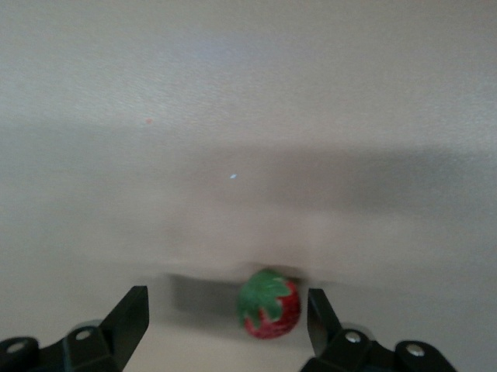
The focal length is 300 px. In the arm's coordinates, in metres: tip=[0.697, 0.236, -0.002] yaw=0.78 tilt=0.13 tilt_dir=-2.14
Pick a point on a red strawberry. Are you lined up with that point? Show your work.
Red strawberry: pixel (268, 308)
Spot straight below the gripper: (230, 296)
Gap right in the image ≈ 0.022 m
Gap up in the image ≈ 0.008 m, ignoring height (the point only appears below the landing spot because of the viewpoint)
Image right, in the arm's axes = (cos(yaw), sin(yaw)) = (cos(0.78), sin(0.78)) = (0.711, 0.703)
Image up, in the arm's axes = (-sin(yaw), cos(yaw)) = (-0.703, 0.711)
Move = gap right × image right + gap up × image up = 0.022 × (0.711, 0.703) + 0.008 × (-0.703, 0.711) = (0.010, 0.021) m
New position = tip + move = (0.697, 0.236) + (0.010, 0.021) = (0.707, 0.257) m
Length of the move = √(0.010² + 0.021²) = 0.023 m
Lined up (within 0.02 m)? 0.023 ≥ 0.02, so no
